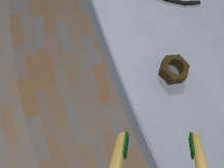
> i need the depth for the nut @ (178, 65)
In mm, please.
209mm from the camera.
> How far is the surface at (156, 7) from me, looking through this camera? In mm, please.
Roughly 243mm from the viewpoint.
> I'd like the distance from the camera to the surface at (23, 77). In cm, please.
Around 93.7cm.
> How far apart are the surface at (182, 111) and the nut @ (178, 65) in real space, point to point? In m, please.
0.046m
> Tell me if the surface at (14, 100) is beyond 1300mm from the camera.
No.
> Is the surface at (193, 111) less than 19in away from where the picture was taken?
Yes.
